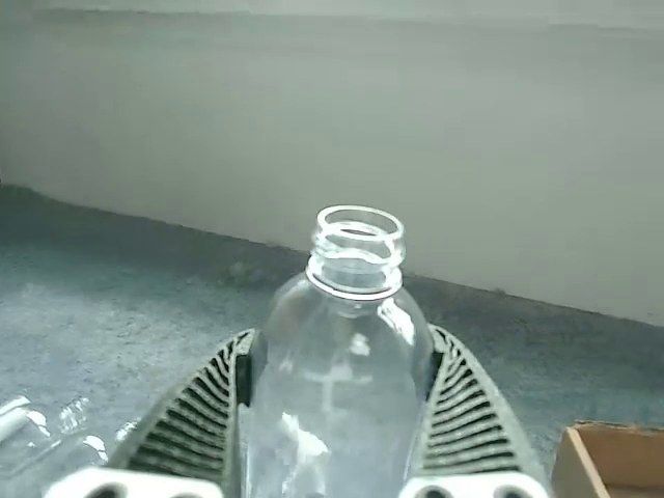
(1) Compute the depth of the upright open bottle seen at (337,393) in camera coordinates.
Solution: 4.3 in.
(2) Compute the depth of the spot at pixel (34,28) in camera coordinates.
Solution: 21.3 in.
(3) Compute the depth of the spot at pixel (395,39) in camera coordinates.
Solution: 16.2 in.
